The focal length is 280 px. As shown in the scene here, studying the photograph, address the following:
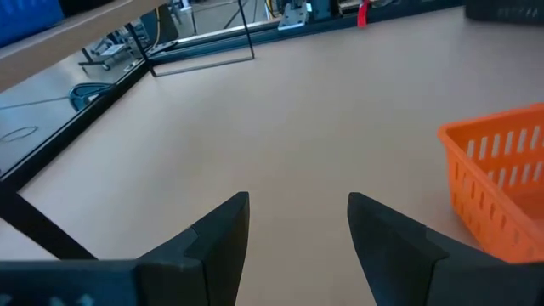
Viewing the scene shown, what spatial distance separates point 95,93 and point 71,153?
150 mm

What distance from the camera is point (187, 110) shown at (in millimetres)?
377

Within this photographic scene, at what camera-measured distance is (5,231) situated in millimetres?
269

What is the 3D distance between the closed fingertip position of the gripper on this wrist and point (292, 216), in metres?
0.097

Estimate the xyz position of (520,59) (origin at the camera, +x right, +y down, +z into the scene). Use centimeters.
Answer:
(25.9, -10.2, 28.6)

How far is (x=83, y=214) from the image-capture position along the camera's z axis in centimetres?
26.0

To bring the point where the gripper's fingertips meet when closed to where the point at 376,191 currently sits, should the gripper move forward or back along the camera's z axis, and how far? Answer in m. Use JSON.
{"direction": "forward", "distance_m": 0.092}

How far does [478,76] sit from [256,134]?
0.781 ft

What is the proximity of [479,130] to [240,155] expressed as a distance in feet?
0.625

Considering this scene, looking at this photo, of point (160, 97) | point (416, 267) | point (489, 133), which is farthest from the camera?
point (160, 97)

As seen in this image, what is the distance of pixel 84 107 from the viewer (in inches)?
17.04

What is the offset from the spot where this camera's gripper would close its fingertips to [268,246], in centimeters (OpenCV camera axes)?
(-1.4, 4.3, 7.9)

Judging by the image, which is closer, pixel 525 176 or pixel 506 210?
pixel 506 210

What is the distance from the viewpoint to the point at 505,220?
0.117 m

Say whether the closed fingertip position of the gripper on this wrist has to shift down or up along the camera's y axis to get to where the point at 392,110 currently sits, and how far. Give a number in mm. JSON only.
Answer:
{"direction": "up", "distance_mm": 64}

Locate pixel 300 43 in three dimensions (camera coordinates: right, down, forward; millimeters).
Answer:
(44, -190, 467)

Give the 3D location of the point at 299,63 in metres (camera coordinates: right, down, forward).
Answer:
(0.037, -0.137, 0.407)

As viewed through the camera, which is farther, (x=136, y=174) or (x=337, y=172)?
(x=136, y=174)

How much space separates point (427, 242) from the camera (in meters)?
0.065

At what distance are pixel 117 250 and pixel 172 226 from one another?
1.82 inches

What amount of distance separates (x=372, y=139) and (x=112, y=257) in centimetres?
23.6

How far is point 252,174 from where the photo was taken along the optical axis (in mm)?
247

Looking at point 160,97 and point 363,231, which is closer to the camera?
point 363,231

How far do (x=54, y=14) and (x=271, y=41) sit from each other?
38.7cm

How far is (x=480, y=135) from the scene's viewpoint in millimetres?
154

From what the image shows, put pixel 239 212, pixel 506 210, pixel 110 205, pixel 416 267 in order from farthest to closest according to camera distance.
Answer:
pixel 110 205 > pixel 506 210 > pixel 239 212 > pixel 416 267

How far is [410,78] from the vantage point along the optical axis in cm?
30.7
